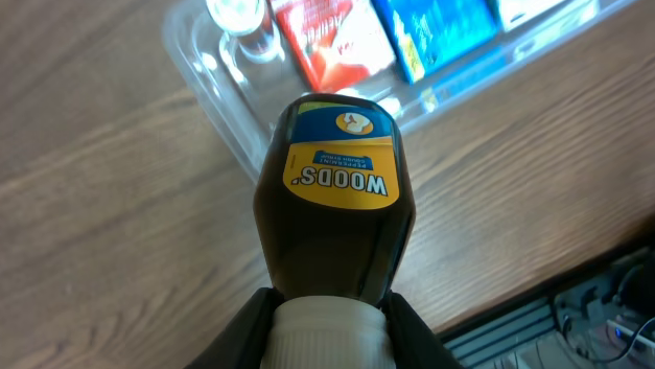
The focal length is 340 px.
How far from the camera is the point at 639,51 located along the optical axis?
1.102 ft

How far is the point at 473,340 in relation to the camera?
40.1cm

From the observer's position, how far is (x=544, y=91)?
0.34m

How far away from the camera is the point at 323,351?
6.9 centimetres

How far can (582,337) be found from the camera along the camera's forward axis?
0.40m

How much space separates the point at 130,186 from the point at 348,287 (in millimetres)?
296

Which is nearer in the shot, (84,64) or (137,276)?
(84,64)

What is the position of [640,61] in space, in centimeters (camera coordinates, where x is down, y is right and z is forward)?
(-12.4, 31.5, 33.9)

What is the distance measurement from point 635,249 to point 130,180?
567 mm

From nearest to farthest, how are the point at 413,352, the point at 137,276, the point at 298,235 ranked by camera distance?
the point at 413,352 → the point at 298,235 → the point at 137,276

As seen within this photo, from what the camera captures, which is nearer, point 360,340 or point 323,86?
point 360,340

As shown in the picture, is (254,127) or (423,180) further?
(423,180)

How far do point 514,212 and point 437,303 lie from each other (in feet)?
0.45

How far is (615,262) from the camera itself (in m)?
0.38

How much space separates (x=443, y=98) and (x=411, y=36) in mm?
81

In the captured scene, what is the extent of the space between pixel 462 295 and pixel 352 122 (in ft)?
1.18

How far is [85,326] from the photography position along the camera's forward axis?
346 millimetres

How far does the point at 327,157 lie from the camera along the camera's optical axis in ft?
0.32

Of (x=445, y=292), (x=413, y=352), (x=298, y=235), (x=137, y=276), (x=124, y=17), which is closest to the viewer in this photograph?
(x=413, y=352)

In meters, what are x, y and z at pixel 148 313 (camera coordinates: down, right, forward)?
(0.134, -0.186, 0.350)

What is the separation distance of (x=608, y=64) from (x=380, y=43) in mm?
248

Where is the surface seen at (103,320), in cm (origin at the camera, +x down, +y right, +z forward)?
(14.0, -23.1, 34.6)

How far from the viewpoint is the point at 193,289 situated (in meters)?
0.35
